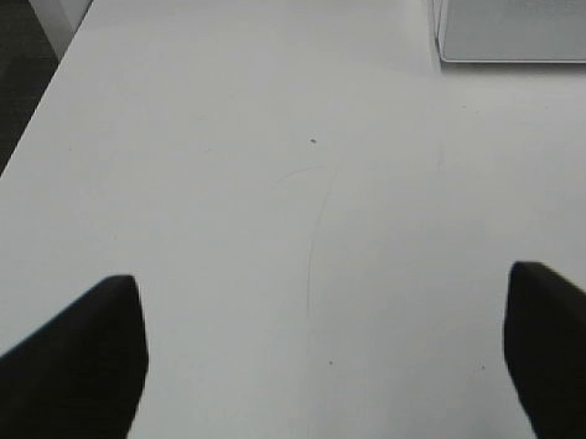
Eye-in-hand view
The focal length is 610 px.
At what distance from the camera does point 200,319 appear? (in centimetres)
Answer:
Roughly 40.2 centimetres.
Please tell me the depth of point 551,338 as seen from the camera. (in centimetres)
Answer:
The camera is 10.0 centimetres from point 551,338.
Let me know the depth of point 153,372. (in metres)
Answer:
That's 0.385 metres.
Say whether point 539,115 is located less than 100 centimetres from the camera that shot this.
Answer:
yes
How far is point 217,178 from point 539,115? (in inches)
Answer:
~10.3 inches
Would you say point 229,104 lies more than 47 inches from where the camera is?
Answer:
no
